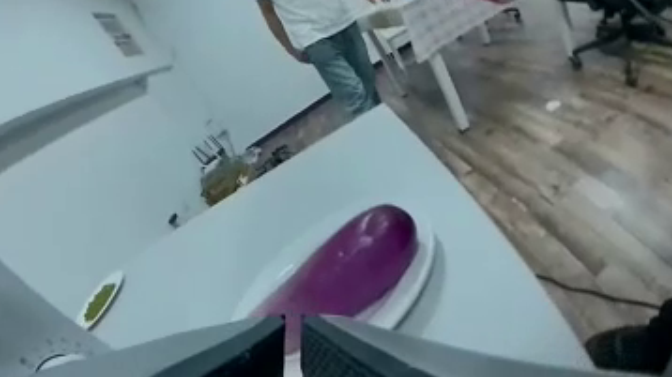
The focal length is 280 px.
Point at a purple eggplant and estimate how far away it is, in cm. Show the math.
Location: (368, 254)
Endpoints: (307, 314), (409, 215)
Size in the image = √((409 − 307)² + (314 − 215)²) = 142 px
Physical size ≈ 8.4 cm
Depth = focal length × physical size ÷ size in the image = 280 × 8.4 ÷ 142 = 16.6 cm
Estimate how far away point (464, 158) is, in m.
1.30
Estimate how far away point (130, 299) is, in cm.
40.4
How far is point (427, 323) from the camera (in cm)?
14.2
